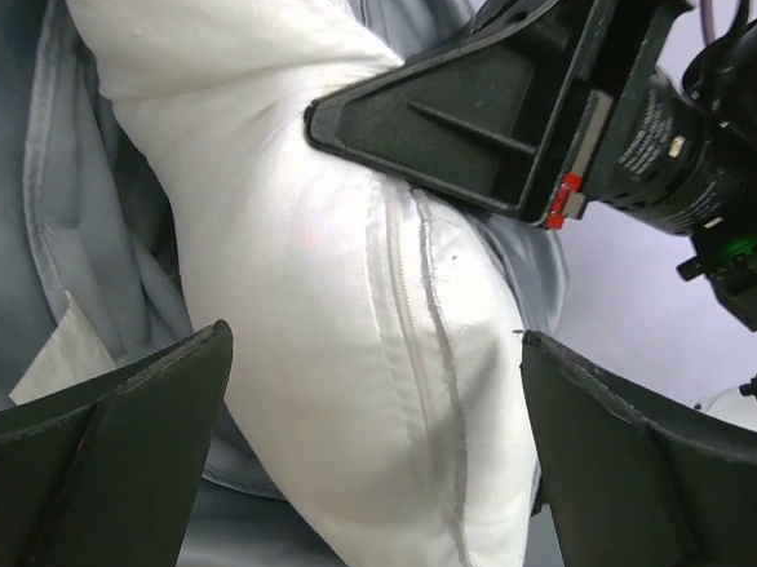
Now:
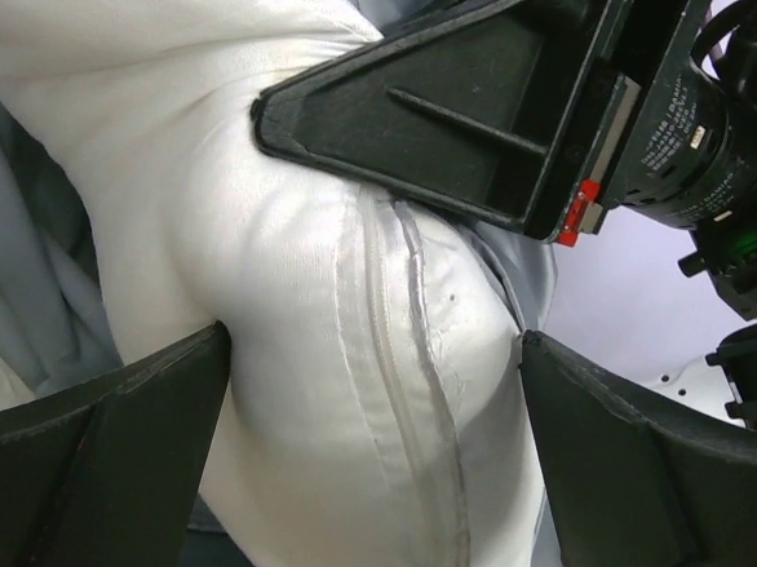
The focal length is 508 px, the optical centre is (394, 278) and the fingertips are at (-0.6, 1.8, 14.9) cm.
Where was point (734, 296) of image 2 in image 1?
[729, 300]
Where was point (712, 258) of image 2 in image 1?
[706, 263]
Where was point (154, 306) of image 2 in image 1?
[220, 275]
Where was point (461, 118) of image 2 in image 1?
[466, 124]
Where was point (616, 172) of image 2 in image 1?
[594, 168]
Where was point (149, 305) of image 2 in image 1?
[216, 274]
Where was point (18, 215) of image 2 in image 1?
[115, 215]
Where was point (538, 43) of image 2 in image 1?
[531, 68]
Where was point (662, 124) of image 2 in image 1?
[638, 134]
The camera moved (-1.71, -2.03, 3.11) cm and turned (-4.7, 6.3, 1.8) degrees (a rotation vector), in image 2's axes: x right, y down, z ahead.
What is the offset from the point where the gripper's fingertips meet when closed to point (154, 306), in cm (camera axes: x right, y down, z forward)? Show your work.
Match in image 1: (220, 275)
Lens distortion: small
Without the rotation = (220, 275) rotated by (4.7, -6.3, -1.8) degrees = (153, 239)
Shift in y = 239 - 306 = -67 px
Pixels from centre = 239 - 278 = -39 px
Depth = (focal length * move down - pixels from centre * move ahead) / shift = (508 * (-2.03) - (-39) * 3.11) / (-67) = (-1031.24 - (-121.29)) / (-67) = -909.95 / (-67) = 13.6 cm
Right of the camera = (x - centre x) * depth / focal length = (154 - 394) * 13.6 / 508 = -6.4 cm
Down from the camera = (y - centre y) * depth / focal length = (306 - 278) * 13.6 / 508 = 0.7 cm
Offset = (right, down, depth) - fingertips = (-6.4, 0.7, 13.6) - (-0.6, 1.8, 14.9) = (-5.8, -1.1, -1.3) cm
If I closed now, would that point be between the fingertips? no
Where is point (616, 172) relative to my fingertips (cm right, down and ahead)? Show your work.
Match in image 1: (594, 168)
Lens distortion: small
Without the rotation = (594, 168) rotated by (4.7, -6.3, -1.8) degrees = (531, 123)
Shift in x = 531 - 616 = -85 px
Pixels from centre = 531 - 394 = 137 px
Depth = (focal length * move right - pixels from centre * move ahead) / shift = (508 * (-1.71) - 137 * 3.11) / (-85) = (-868.68 - 426.07) / (-85) = -1294.75 / (-85) = 15.2 cm
Right of the camera = (x - centre x) * depth / focal length = (616 - 394) * 15.2 / 508 = 6.6 cm
Down from the camera = (y - centre y) * depth / focal length = (172 - 278) * 15.2 / 508 = -3.2 cm
Offset = (right, down, depth) - fingertips = (6.6, -3.2, 15.2) - (-0.6, 1.8, 14.9) = (7.2, -5.0, 0.3) cm
If I closed now, would that point be between the fingertips? no
